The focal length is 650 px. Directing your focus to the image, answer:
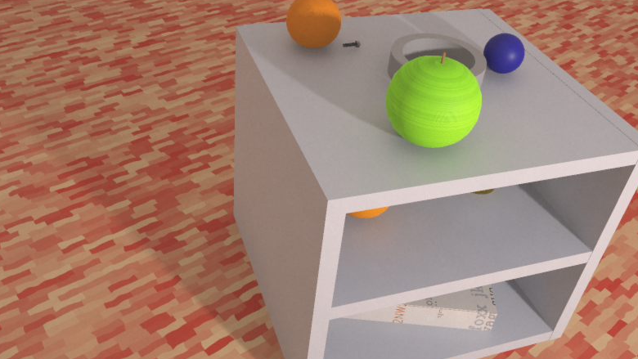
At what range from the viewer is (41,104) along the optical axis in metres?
1.083

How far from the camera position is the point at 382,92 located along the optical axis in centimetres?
65.0

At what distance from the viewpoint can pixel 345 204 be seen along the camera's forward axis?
52.3 cm

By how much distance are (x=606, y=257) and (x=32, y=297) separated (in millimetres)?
760

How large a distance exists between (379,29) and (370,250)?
26.9 cm

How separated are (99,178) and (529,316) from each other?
62.2 cm

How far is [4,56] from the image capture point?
46.83 inches

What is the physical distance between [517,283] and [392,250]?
25.3 centimetres

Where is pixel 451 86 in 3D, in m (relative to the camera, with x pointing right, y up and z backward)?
(0.109, 0.077, -0.532)

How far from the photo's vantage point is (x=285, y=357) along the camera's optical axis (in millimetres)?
734

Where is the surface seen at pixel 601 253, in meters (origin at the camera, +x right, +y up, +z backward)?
(0.307, -0.081, -0.705)

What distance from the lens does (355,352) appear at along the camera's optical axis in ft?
2.398

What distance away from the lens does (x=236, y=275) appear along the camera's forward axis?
827 mm

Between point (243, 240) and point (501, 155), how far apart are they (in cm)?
40.6

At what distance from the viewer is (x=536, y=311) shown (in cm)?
80.3

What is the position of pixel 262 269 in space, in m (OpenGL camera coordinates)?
(-0.069, -0.108, -0.784)

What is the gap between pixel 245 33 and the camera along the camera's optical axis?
0.723 m

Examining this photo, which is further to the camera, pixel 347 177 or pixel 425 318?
pixel 425 318

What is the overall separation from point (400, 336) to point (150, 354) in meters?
0.284
